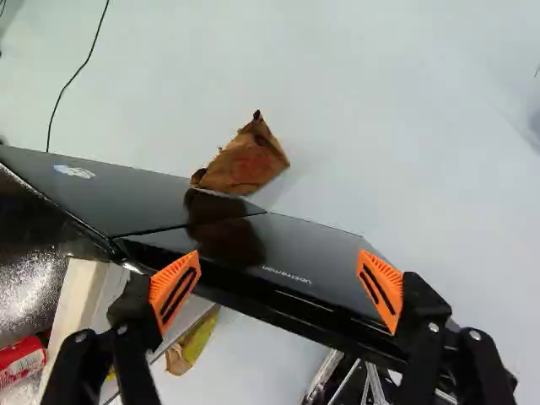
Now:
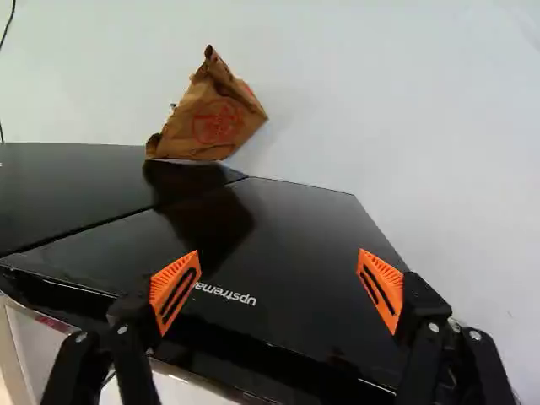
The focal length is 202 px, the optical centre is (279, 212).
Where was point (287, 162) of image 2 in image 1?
[302, 203]
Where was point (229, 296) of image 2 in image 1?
[290, 276]
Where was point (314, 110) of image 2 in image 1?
[328, 163]
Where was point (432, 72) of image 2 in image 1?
[426, 143]
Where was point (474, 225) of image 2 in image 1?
[472, 275]
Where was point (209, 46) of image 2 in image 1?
[258, 110]
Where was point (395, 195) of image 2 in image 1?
[398, 241]
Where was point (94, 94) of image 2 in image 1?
[143, 132]
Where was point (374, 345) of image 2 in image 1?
hidden
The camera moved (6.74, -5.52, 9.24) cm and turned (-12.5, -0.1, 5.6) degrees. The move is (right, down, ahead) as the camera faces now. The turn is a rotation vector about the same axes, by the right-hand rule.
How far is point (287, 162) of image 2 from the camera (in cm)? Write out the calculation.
Same point in image 1: (302, 203)
Lens distortion: small
With the camera's turn undone = (302, 203) rotated by (12.5, 0.1, -5.6) degrees = (300, 155)
Parallax in x = 300 − 287 = 13 px
Pixels from centre = 300 − 279 = 21 px
Depth = (focal length × move right − pixels from centre × move ahead) / parallax = (202 × 6.74 − 21 × 9.24) / 13 = (1361.48 − 194.04) / 13 = 1167.44 / 13 = 89.8 cm
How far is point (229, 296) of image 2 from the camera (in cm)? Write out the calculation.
Same point in image 1: (290, 276)
Lens distortion: small
With the camera's turn undone = (290, 276) rotated by (12.5, 0.1, -5.6) degrees = (294, 229)
Parallax in y = 229 − 296 = -67 px
Pixels from centre = 229 − 212 = 17 px
Depth = (focal length × move down − pixels from centre × move ahead) / parallax = (202 × (-5.52) − 17 × 9.24) / (-67) = (-1115.04 − 157.08) / (-67) = -1272.12 / (-67) = 19.0 cm
